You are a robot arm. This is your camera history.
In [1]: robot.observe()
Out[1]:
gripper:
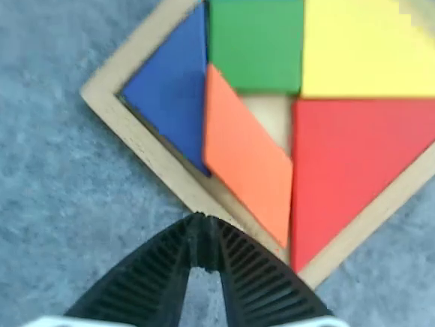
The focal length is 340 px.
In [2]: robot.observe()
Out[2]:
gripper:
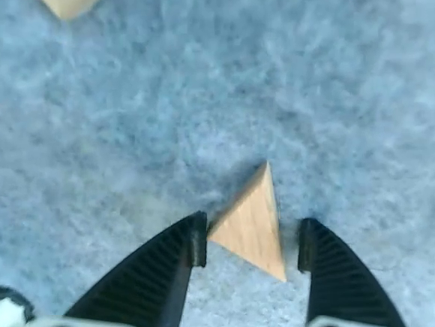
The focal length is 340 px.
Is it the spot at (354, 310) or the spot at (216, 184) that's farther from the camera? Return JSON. {"estimate": "spot at (216, 184)"}
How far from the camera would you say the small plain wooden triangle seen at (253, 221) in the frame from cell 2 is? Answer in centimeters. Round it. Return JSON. {"estimate_cm": 11}
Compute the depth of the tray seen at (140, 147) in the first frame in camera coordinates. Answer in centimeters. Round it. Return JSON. {"estimate_cm": 14}
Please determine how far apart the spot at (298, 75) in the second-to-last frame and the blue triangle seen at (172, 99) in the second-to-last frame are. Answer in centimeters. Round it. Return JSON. {"estimate_cm": 5}
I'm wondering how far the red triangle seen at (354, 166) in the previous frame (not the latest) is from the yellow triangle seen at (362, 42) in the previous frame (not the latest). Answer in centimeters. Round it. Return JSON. {"estimate_cm": 5}
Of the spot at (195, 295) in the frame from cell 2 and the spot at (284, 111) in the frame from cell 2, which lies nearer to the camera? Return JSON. {"estimate": "spot at (284, 111) in the frame from cell 2"}
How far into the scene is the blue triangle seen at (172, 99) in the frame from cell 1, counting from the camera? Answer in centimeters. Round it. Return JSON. {"estimate_cm": 13}
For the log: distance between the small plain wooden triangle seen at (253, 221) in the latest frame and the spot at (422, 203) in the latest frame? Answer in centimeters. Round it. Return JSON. {"estimate_cm": 5}
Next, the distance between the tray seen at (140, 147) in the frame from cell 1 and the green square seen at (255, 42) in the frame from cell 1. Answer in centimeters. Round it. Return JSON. {"estimate_cm": 6}
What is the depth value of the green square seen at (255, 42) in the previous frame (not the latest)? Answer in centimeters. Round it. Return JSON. {"estimate_cm": 13}
